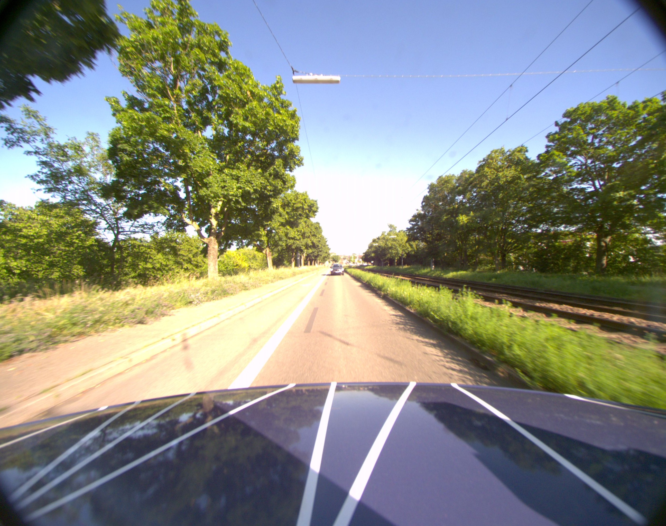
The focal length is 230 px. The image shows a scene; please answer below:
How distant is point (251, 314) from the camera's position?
8288 millimetres

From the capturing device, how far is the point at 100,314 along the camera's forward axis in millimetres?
5392

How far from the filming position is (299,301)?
10847 mm

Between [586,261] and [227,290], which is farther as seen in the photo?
[586,261]

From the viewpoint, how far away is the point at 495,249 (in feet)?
81.2

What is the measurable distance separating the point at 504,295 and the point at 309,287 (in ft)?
37.5

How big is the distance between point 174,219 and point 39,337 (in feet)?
28.3

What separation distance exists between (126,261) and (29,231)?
17200mm

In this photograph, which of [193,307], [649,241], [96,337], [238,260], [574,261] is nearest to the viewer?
[96,337]

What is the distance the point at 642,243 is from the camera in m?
23.8

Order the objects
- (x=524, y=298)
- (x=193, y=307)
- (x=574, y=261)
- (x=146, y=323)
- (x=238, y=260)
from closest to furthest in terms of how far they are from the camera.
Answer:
(x=146, y=323) → (x=193, y=307) → (x=524, y=298) → (x=574, y=261) → (x=238, y=260)

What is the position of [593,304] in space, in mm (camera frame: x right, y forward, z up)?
(9069, 8174, -1375)

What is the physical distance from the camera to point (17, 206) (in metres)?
21.4

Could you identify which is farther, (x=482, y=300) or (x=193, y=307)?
(x=482, y=300)

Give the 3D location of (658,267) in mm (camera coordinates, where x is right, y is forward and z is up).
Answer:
(28405, 20516, -144)

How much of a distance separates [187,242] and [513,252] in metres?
53.7

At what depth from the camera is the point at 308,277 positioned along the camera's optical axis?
29694 millimetres

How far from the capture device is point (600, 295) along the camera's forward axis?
8.94 meters

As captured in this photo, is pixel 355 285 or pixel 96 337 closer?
pixel 96 337

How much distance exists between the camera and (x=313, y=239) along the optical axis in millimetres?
34257

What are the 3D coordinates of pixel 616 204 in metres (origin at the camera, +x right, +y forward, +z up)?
(16.33, 13.54, 3.56)

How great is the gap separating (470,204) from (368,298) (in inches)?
1020

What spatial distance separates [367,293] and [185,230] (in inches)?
453
